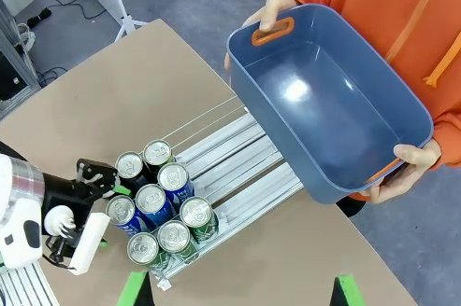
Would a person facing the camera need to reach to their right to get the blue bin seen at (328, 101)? no
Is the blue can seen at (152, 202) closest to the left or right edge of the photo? left
